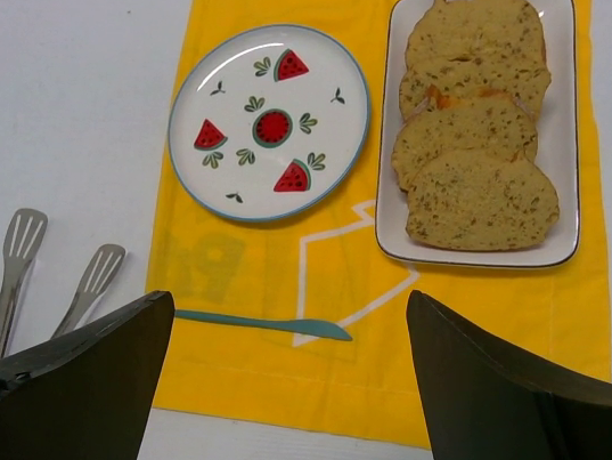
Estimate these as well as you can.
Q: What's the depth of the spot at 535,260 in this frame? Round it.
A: 13 in
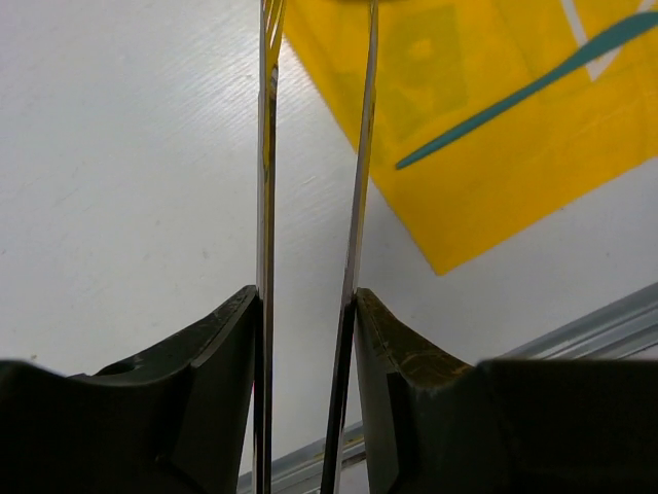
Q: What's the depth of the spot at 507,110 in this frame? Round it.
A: 11 in
